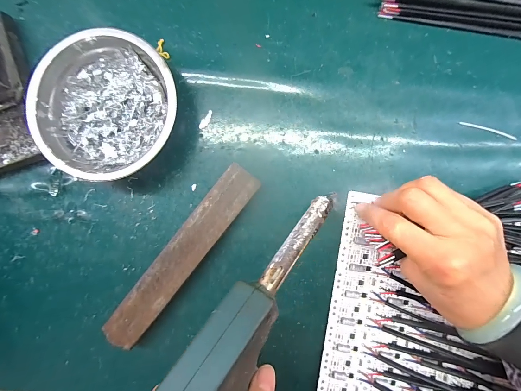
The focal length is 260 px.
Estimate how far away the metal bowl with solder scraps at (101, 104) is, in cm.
24.3
